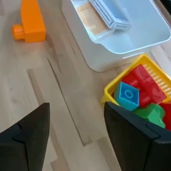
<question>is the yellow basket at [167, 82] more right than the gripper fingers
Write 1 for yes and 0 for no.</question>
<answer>1</answer>
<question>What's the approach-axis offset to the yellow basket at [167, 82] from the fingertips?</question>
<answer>0.151 m</answer>
